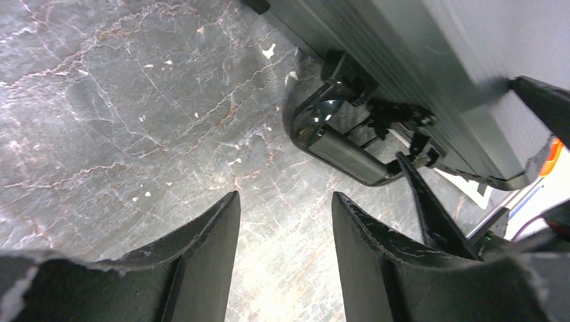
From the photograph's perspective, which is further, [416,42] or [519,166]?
[519,166]

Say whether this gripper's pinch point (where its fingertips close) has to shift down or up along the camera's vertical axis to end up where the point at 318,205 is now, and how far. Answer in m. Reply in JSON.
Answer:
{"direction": "down", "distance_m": 0.020}

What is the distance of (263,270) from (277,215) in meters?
0.049

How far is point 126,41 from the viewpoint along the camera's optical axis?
5.79 inches

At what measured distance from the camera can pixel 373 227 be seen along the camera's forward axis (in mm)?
95

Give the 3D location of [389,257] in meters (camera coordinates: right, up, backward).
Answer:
(0.024, -0.023, -0.069)

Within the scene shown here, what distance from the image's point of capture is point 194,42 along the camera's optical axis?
166 mm

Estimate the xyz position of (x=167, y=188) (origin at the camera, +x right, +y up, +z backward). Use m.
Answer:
(-0.075, -0.016, -0.179)

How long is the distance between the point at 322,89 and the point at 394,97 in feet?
0.172

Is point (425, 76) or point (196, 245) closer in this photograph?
point (196, 245)

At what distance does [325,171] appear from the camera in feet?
0.829

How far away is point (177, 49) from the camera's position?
0.162 m

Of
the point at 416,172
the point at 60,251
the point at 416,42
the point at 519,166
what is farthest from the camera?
the point at 519,166

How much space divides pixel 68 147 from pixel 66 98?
0.024 meters

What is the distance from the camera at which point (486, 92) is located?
17.1cm

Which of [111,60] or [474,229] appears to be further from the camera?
[474,229]

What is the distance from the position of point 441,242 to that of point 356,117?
12.8cm

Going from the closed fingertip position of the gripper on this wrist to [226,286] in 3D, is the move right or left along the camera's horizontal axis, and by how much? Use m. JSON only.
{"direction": "left", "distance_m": 0.023}

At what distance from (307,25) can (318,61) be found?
0.160ft

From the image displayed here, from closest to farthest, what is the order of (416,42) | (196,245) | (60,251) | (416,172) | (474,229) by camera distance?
1. (196,245)
2. (416,42)
3. (60,251)
4. (416,172)
5. (474,229)

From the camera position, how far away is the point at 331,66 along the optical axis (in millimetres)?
172

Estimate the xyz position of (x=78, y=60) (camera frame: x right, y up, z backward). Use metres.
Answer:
(-0.101, 0.049, -0.138)

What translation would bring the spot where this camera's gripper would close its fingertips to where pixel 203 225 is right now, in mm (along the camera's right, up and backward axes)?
(-27, -3, 51)

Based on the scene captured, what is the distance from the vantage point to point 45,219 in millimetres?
147

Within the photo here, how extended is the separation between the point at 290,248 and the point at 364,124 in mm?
123

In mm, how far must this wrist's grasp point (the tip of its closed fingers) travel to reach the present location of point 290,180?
83

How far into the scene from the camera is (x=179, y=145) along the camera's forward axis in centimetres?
17.6
